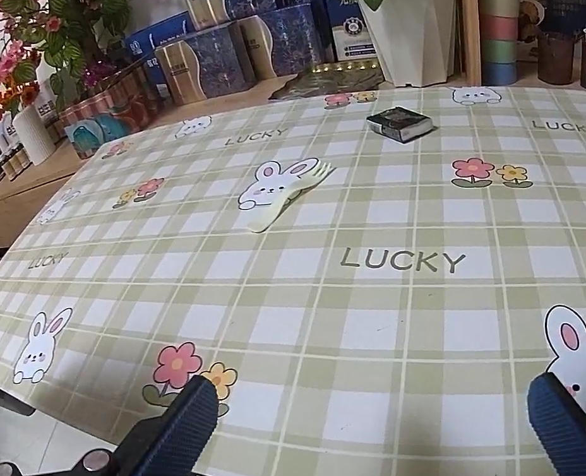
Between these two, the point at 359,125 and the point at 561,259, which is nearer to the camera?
the point at 561,259

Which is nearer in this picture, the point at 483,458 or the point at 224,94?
the point at 483,458

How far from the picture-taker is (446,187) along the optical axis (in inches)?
13.10

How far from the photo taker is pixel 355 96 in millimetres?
557

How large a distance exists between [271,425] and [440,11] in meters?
0.609

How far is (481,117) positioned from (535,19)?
40.0 centimetres

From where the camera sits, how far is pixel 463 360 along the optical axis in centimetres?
20.5

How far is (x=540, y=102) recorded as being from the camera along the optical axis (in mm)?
431

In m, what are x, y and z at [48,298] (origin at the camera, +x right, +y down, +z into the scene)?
(-0.297, 0.062, 0.394)

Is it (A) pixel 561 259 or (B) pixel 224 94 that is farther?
(B) pixel 224 94

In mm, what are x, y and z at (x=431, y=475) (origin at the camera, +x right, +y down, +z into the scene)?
(65, 120, 161)

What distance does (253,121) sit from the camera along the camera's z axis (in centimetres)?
58.7

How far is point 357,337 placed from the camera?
0.789 feet

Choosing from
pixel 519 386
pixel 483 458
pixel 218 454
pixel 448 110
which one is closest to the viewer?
pixel 483 458

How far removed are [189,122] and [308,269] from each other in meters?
0.489

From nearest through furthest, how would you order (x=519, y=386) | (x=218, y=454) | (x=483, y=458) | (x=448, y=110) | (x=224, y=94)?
1. (x=483, y=458)
2. (x=519, y=386)
3. (x=218, y=454)
4. (x=448, y=110)
5. (x=224, y=94)

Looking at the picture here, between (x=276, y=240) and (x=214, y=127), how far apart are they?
35.3 cm

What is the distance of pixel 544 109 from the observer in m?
0.415

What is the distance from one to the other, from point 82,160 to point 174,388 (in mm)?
856

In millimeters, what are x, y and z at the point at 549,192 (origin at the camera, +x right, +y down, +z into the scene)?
(225, -45, 291)

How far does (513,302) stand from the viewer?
0.730 feet

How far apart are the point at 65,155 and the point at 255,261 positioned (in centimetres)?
101.3

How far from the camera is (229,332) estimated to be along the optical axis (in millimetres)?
276
